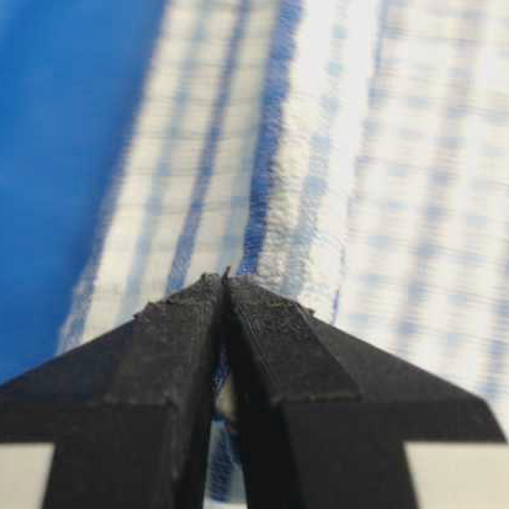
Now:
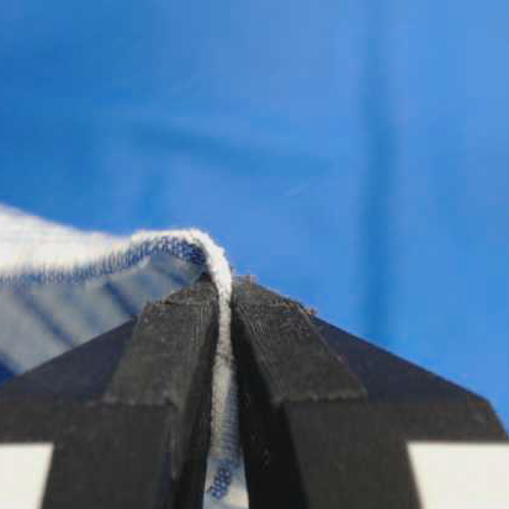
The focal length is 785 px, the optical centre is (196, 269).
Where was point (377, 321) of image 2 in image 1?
out of view
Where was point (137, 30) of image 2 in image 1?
out of view
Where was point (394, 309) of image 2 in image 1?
out of view
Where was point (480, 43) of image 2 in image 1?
out of view
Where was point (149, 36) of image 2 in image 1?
out of view
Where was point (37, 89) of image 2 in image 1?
out of view
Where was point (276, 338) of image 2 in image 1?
on the gripper
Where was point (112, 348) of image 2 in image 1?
on the gripper
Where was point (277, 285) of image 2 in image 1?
out of view
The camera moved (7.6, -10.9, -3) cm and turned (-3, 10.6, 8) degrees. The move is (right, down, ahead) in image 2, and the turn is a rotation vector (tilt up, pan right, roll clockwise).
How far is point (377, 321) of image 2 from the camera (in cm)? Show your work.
Same point in image 1: out of view, so can't triangulate
Depth: about 31.7 cm
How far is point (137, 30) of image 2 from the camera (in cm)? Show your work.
Same point in image 1: out of view, so can't triangulate
Depth: about 35.1 cm
